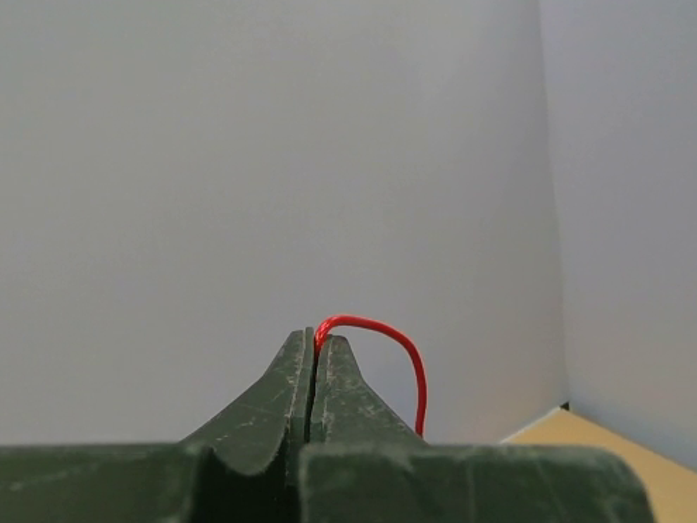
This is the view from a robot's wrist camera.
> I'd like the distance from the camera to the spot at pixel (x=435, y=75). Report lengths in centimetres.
around 79.8 cm
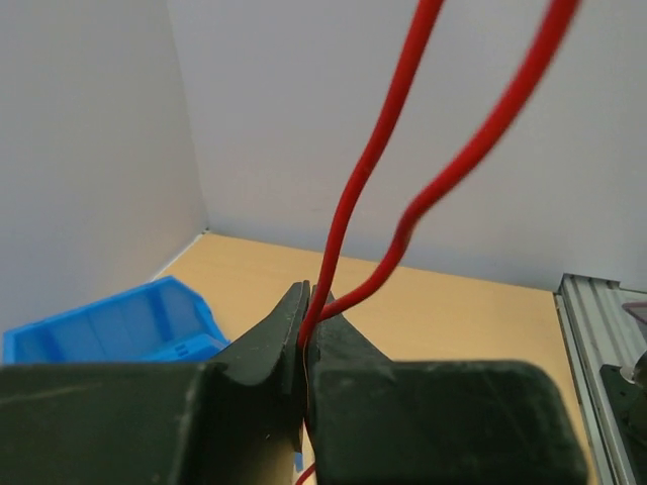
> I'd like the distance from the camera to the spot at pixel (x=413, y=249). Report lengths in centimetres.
around 77.5 cm
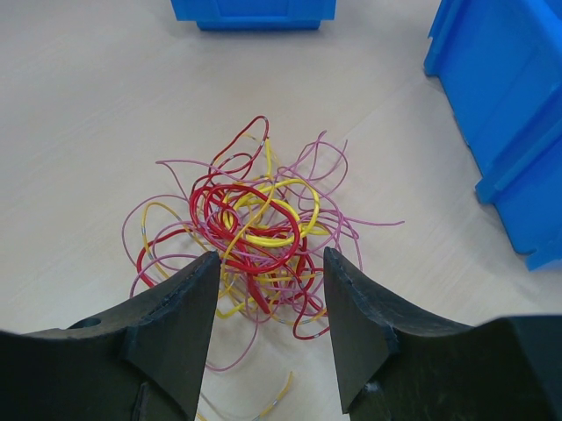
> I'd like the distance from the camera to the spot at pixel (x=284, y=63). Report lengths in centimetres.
around 33.4 cm
